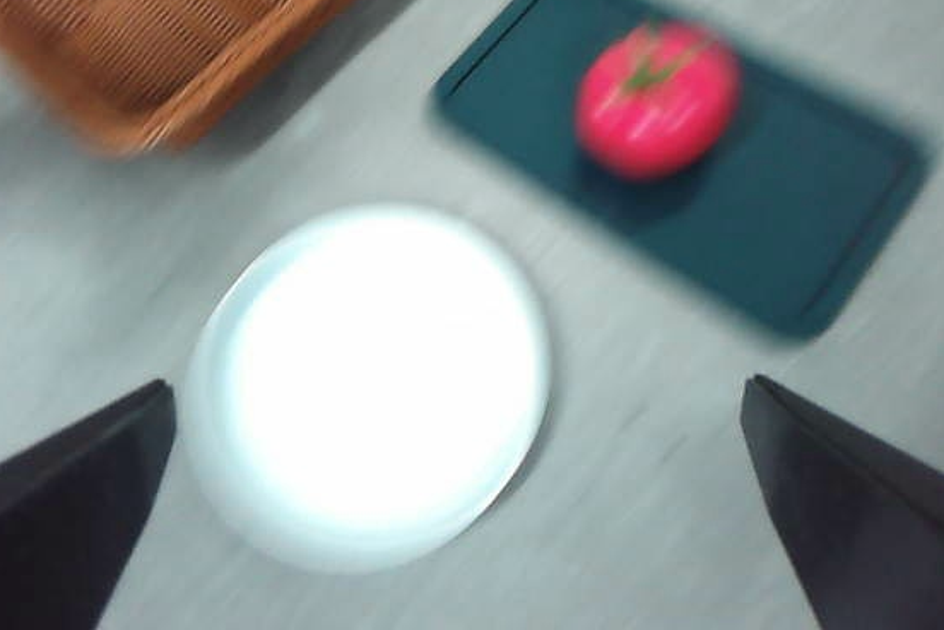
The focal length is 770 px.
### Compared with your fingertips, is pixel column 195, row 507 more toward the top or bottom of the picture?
bottom

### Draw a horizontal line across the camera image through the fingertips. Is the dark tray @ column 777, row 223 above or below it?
above

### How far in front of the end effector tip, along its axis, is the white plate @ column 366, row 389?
0.252 m

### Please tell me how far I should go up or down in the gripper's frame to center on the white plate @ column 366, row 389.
0.167 m down

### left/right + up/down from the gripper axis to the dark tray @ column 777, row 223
0.178 m right / 0.088 m down

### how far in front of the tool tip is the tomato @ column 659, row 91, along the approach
0.296 m

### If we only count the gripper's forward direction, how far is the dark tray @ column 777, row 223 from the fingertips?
0.297 m

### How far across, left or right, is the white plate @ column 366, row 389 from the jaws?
0.050 m left

